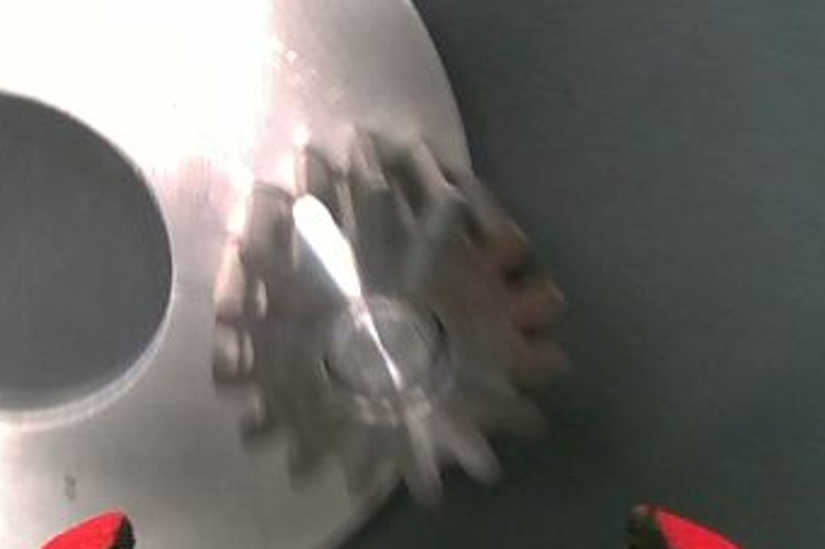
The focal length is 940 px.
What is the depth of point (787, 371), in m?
0.150
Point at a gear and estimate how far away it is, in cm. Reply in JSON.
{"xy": [385, 313], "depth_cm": 10.7}
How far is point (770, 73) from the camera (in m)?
0.133
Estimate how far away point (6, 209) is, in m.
0.140
